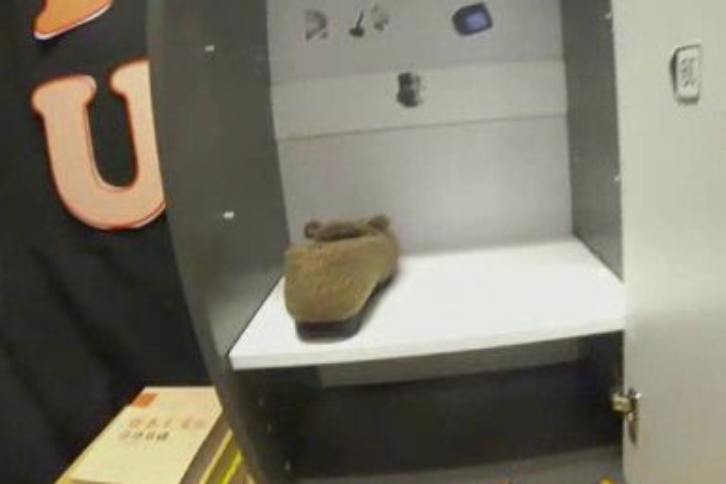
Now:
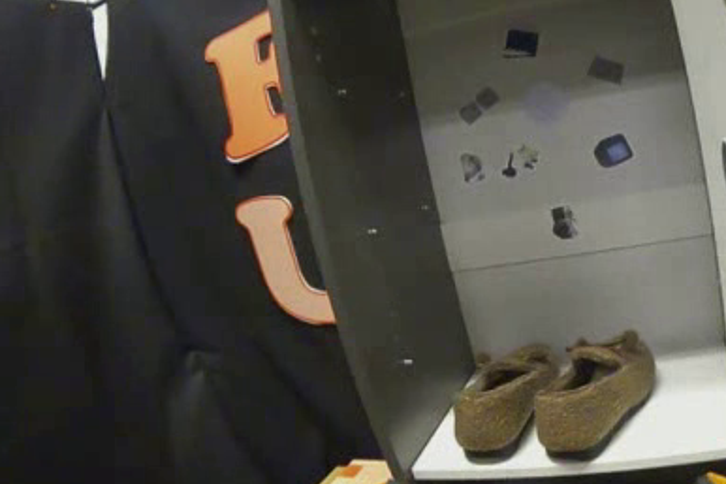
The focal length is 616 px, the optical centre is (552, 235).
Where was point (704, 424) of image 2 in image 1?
[567, 299]
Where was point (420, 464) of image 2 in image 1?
[240, 347]
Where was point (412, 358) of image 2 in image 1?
[238, 221]
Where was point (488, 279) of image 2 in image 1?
[315, 149]
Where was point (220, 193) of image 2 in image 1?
[18, 78]
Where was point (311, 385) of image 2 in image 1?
[93, 306]
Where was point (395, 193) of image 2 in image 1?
[234, 31]
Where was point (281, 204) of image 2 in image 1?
[83, 85]
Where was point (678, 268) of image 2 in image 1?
[524, 147]
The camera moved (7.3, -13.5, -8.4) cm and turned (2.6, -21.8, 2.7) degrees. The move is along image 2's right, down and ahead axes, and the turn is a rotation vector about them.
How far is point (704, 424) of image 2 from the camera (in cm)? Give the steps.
In image 1: (567, 299)
Lens distortion: too large to triangulate
Depth: about 56.8 cm
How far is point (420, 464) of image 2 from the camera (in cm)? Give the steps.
In image 1: (240, 347)
Lens distortion: too large to triangulate
Depth: about 57.2 cm
